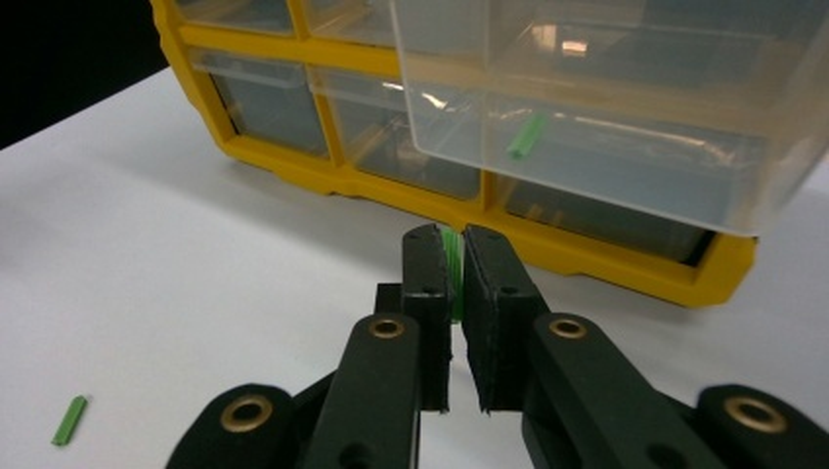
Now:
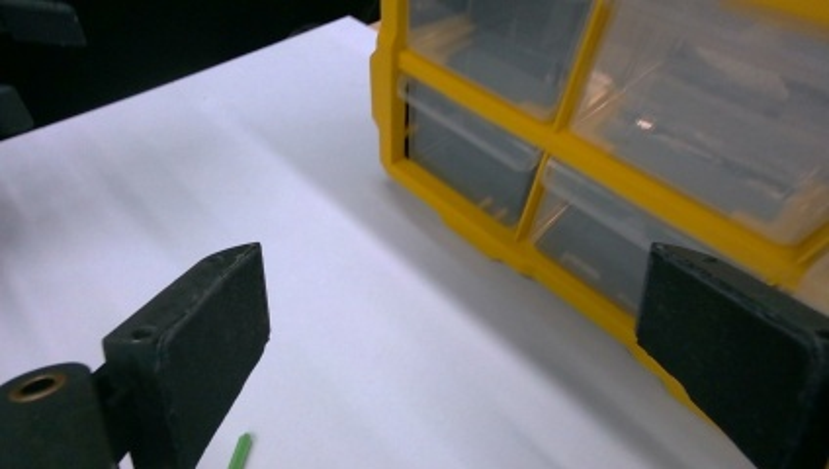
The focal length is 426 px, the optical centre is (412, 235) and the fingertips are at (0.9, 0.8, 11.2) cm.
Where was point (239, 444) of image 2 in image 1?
[72, 406]
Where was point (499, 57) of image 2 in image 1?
out of view
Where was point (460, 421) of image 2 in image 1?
[295, 327]
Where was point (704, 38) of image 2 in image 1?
out of view
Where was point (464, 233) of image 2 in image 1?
[300, 181]
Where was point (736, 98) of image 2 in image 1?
out of view
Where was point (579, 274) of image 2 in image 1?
[409, 180]
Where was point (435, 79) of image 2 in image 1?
[211, 39]
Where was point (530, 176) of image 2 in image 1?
[307, 90]
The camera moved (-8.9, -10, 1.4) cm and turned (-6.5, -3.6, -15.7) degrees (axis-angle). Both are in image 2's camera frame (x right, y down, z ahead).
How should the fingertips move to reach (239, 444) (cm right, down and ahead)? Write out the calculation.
Same point in image 1: (72, 406)
Lens distortion: small
Corrected for the turn = (72, 406) rotated by (6.5, 3.6, 15.7) degrees = (97, 260)
Parallax in y = 260 − 444 = -184 px
Pixels from centre = 260 − 235 = 25 px
Depth = (focal length × move down − pixels from centre × move ahead) ÷ parallax = (426 × (-10) − 25 × 1.4) ÷ (-184) = (-4260 − 35) ÷ (-184) = -4295 ÷ (-184) = 23.3 cm
Right of the camera ≈ -9.6 cm
Down from the camera ≈ 11.6 cm
Offset = (right, down, depth) − fingertips = (-9.6, 11.6, 23.3) − (0.9, 0.8, 11.2) = (-10.5, 10.8, 12.1) cm
Between the fingers? no
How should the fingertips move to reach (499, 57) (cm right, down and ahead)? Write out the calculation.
Same point in image 1: out of view, so can't triangulate
Depth ≈ 23.0 cm
Right of the camera = (x − centre x) × depth ÷ focal length = (499 − 412) × 23.0 ÷ 426 = 4.7 cm
Down from the camera = (y − centre y) × depth ÷ focal length = (57 − 235) × 23.0 ÷ 426 = -9.6 cm
Offset = (right, down, depth) − fingertips = (4.7, -9.6, 23.0) − (0.9, 0.8, 11.2) = (3.8, -10.4, 11.8) cm
Between the fingers? no
